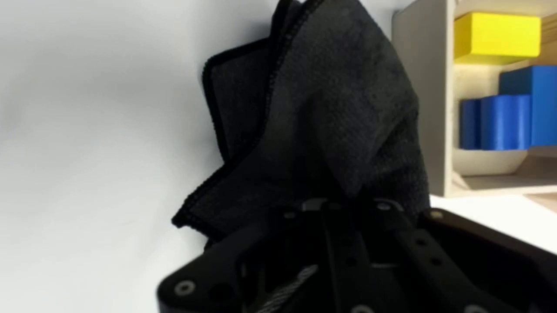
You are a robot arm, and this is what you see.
A string stretched from the yellow block at (500, 37) to the spot at (108, 76) would measure two hundred seventy-six millimetres.
Measured from the camera, the yellow block at (500, 37) is two hundred thirty-two millimetres away.
The actual distance between the spot at (85, 40) and the spot at (94, 221) is close to one hundred nineteen millimetres.
Measured point to point, the spot at (91, 54) and the spot at (538, 112) are three hundred nineteen millimetres apart.
In camera coordinates, the spot at (538, 112) has a depth of two hundred thirty-nine millimetres.
